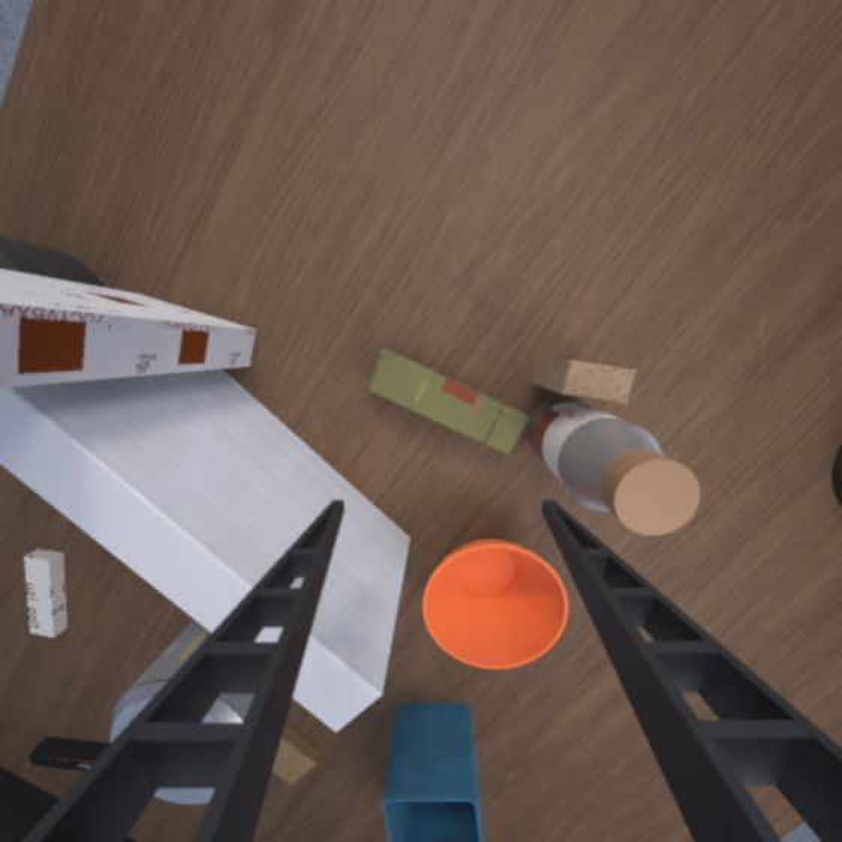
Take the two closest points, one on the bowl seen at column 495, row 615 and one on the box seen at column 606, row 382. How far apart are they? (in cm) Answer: approximately 9.4 centimetres
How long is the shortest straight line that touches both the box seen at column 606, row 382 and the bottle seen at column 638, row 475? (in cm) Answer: approximately 0.7 centimetres
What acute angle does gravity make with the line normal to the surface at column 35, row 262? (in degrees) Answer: approximately 89 degrees
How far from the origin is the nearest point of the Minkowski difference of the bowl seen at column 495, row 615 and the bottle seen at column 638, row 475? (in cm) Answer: approximately 4.7 centimetres
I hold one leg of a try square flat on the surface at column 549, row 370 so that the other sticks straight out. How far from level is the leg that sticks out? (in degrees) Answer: approximately 0 degrees
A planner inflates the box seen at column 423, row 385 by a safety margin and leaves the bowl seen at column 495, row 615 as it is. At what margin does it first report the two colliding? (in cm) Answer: approximately 5.3 centimetres
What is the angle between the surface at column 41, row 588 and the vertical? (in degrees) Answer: approximately 89 degrees
